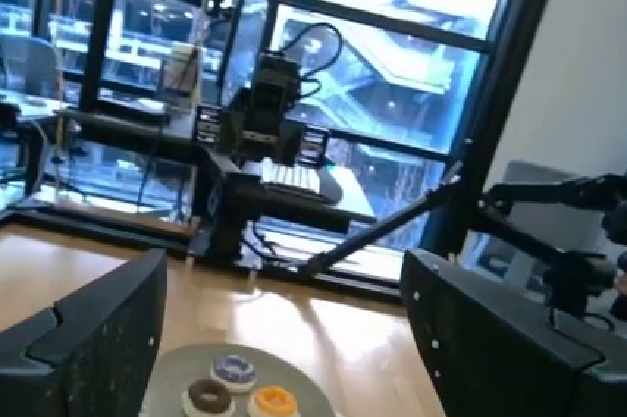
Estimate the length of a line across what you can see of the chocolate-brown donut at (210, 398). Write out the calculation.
Physical size ≈ 4.5 cm
Opposite edges: (188, 386), (229, 406)
Size in pixels = sqrt((229 - 188)^2 + (406 - 386)^2) = 46 px
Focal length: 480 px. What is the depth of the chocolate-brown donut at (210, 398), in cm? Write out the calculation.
Depth = focal length * physical size / size in pixels = 480 * 4.5 / 46 = 47.0 cm
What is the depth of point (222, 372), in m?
0.503
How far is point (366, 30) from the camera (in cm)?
344.4
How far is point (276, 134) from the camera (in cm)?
64.0
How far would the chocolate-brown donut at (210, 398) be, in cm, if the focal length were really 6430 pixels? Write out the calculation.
Depth = focal length * physical size / size in pixels = 6430 * 4.5 / 46 = 629.0 cm
